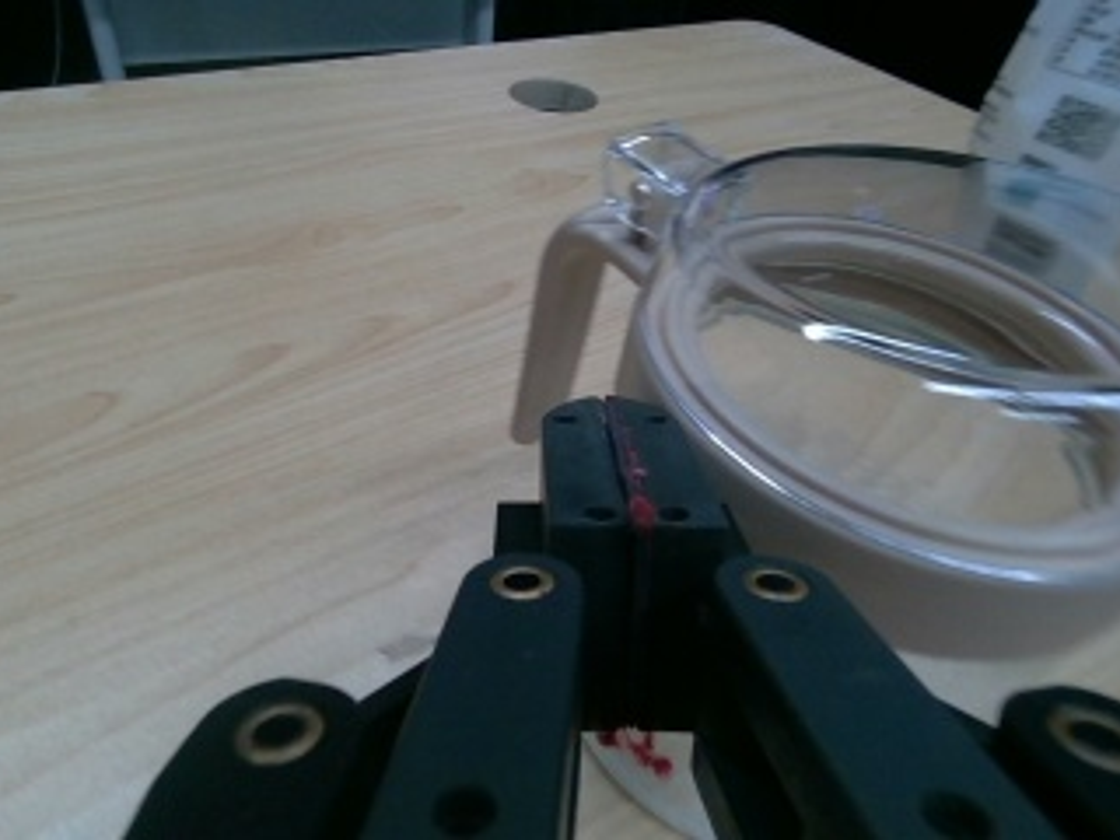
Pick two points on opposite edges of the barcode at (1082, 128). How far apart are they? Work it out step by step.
Physical size ≈ 1.8 cm
Endpoints: (1053, 116), (1111, 141)
Apparent size = sqrt((1111 - 1053)^2 + (141 - 116)^2) = 63 px
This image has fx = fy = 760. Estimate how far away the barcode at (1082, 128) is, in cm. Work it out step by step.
Distance = focal length * physical size / apparent size = 760 * 1.8 / 63 = 21.7 cm
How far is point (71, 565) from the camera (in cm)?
17.5
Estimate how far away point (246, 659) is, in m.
0.163
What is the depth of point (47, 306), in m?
0.242
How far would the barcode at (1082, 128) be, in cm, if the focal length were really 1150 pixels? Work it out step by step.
Distance = focal length * physical size / apparent size = 1150 * 1.8 / 63 = 32.9 cm
